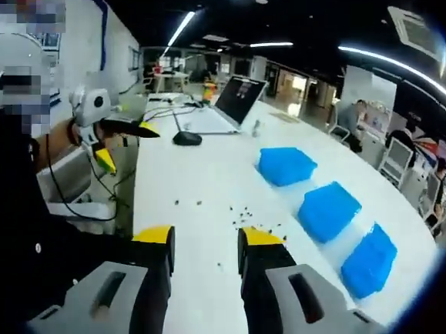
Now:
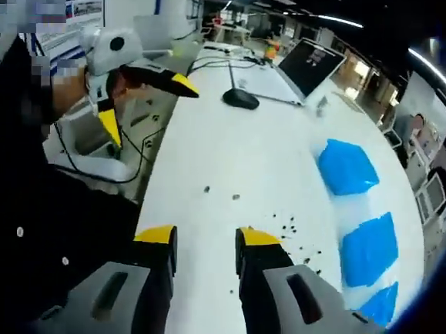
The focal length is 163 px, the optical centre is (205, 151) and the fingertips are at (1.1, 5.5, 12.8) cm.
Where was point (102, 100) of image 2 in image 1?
[94, 143]
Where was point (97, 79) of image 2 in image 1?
[85, 129]
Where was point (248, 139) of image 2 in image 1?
[199, 166]
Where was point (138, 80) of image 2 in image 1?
[112, 130]
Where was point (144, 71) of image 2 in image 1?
[118, 122]
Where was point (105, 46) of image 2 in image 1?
[90, 103]
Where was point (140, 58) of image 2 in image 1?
[112, 112]
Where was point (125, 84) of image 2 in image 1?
[103, 134]
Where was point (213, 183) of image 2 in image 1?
[181, 196]
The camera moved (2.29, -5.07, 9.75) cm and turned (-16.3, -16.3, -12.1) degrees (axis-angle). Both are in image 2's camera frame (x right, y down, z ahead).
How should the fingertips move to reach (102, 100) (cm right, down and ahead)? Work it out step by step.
In image 1: (94, 143)
Lens distortion: large, but it has little effect on this depth
Without the rotation = (94, 143) rotated by (16.3, 16.3, 12.1) degrees = (155, 81)
Parallax in x = 155 - 102 = 53 px
Pixels from centre = 155 - 205 = -50 px
Depth = (focal length * move right - pixels from centre * move ahead) / parallax = (163 * 2.29 - (-50) * 9.75) / 53 = (373.27 - (-487.5)) / 53 = 860.77 / 53 = 16.2 cm
Right of the camera ~ -12.5 cm
Down from the camera ~ -6.2 cm
From the fingertips = (right, down, depth) - fingertips = (-12.5, -6.2, 16.2) - (1.1, 5.5, 12.8) = (-13.6, -11.7, 3.4) cm
Between the fingers? no
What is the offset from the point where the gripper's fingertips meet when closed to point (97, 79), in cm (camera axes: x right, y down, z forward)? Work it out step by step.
In image 1: (85, 129)
Lens distortion: large, but it has little effect on this depth
Without the rotation = (85, 129) rotated by (16.3, 16.3, 12.1) degrees = (149, 66)
Parallax in x = 149 - 97 = 52 px
Pixels from centre = 149 - 205 = -56 px
Depth = (focal length * move right - pixels from centre * move ahead) / parallax = (163 * 2.29 - (-56) * 9.75) / 52 = (373.27 - (-546)) / 52 = 919.27 / 52 = 17.7 cm
Right of the camera ~ -15.3 cm
Down from the camera ~ -10.1 cm
From the fingertips = (right, down, depth) - fingertips = (-15.3, -10.1, 17.7) - (1.1, 5.5, 12.8) = (-16.4, -15.6, 4.9) cm
Between the fingers? no
